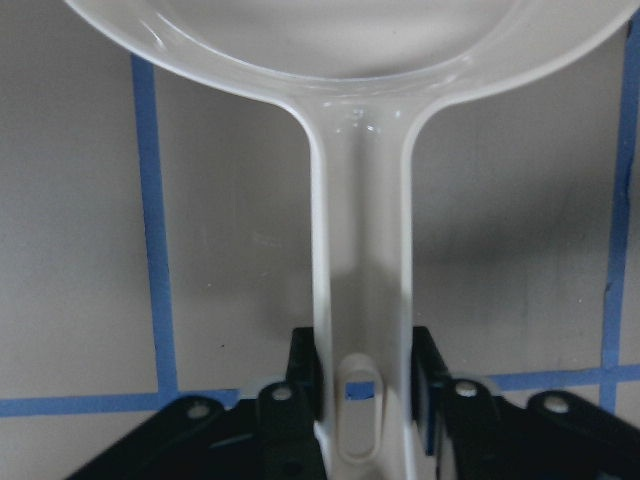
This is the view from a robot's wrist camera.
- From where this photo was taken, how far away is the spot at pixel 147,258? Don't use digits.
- Twenty-three centimetres.
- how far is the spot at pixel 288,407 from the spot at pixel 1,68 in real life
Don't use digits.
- Twenty-one centimetres.
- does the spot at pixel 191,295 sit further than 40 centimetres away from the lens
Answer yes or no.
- No.
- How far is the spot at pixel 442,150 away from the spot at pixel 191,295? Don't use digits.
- Fourteen centimetres.
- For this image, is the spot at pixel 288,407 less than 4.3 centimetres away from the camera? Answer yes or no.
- No.
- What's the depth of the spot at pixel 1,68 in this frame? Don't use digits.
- Twenty-one centimetres.
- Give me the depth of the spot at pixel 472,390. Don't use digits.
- Eleven centimetres.
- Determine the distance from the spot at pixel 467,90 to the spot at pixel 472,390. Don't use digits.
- Nine centimetres.
